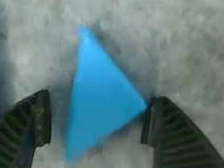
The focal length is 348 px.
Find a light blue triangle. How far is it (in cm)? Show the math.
Pixel: (102, 94)
Endpoints: (71, 94), (145, 103)
Span in the image = sqrt((145 - 71)^2 + (103 - 94)^2) = 75 px
True span: about 2.6 cm
Distance from the camera = focal length * true span / span in the image = 348 * 2.6 / 75 = 12.1 cm
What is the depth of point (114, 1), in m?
0.126
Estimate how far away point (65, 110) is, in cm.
14.0
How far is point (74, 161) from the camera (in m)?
0.147
